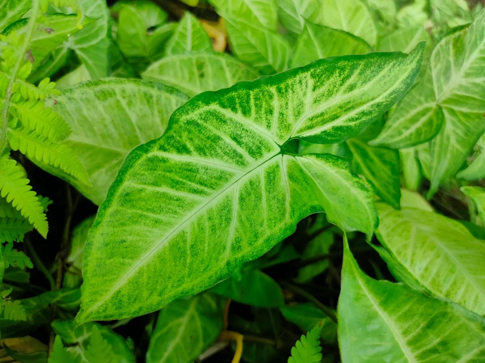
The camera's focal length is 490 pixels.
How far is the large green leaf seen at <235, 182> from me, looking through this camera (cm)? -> 20.5cm.
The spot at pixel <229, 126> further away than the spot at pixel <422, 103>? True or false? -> False.
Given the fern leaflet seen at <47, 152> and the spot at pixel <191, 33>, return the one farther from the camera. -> The spot at pixel <191, 33>.
